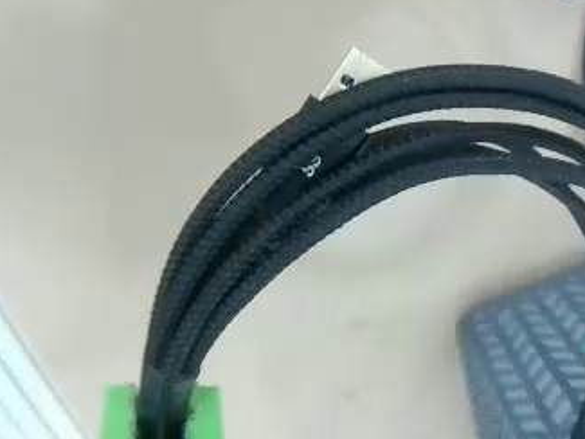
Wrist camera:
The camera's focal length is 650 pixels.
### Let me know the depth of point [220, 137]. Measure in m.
approx. 0.311 m

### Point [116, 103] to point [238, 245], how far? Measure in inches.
approx. 7.6 in

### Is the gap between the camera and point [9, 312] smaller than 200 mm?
no

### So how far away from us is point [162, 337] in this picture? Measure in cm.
approx. 13.5 cm

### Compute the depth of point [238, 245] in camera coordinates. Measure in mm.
approx. 129 mm

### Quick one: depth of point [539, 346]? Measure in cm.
approx. 32.7 cm

